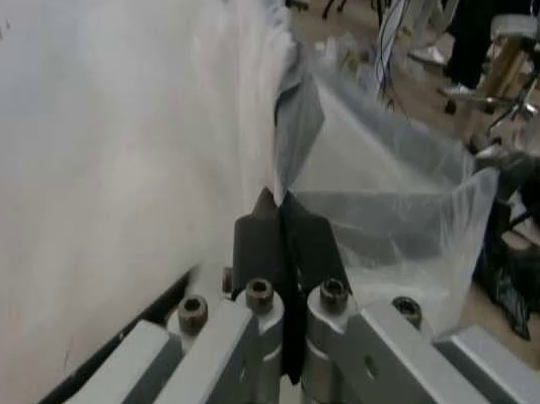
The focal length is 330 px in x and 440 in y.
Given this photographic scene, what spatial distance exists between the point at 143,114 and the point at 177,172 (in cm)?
13.2

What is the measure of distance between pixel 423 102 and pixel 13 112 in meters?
2.412

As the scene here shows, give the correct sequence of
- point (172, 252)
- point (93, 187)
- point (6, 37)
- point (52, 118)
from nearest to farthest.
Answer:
point (6, 37) < point (52, 118) < point (93, 187) < point (172, 252)

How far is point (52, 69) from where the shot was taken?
36.5 cm

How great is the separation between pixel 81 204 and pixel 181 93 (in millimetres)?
210

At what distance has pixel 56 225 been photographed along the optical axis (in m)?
0.433

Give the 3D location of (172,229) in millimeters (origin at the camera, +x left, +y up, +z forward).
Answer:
(202, -43, 662)

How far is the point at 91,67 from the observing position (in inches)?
15.90

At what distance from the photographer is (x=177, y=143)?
0.587 meters

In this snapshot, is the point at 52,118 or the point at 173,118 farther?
the point at 173,118

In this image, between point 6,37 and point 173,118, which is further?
point 173,118

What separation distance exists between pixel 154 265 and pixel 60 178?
0.266 meters

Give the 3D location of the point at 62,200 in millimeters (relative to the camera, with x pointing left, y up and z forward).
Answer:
(287, 1, 431)

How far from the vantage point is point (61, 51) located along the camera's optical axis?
0.367 metres

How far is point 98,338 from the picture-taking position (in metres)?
0.581

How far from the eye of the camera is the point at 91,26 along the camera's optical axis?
0.387 metres

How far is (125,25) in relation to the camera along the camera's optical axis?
42.5 centimetres

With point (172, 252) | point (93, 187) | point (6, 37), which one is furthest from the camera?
point (172, 252)

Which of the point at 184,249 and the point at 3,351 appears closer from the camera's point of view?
the point at 3,351

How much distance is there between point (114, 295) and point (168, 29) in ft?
1.187

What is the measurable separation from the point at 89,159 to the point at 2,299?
6.92 inches

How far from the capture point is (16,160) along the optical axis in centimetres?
36.4

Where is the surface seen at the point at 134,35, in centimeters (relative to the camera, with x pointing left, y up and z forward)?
(18.9, 17.2, 44.2)
